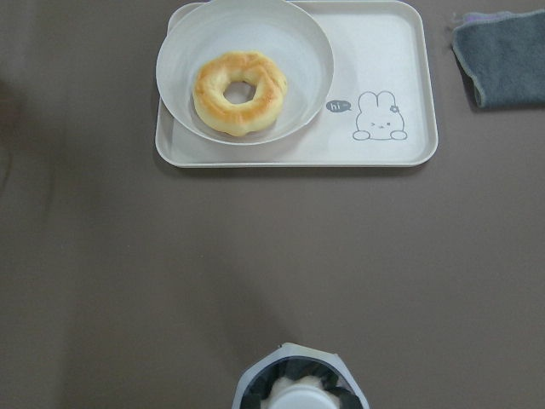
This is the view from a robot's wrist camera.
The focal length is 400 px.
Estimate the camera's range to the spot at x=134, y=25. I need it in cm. About 50.8 centimeters.
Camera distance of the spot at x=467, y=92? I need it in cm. About 46.5 centimeters.
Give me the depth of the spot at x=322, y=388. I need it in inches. About 7.5 inches.
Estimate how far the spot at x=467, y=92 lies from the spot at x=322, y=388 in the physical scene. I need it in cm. About 40.7 centimeters.
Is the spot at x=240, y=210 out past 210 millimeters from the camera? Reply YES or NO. YES.
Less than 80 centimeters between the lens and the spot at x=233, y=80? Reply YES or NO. YES.
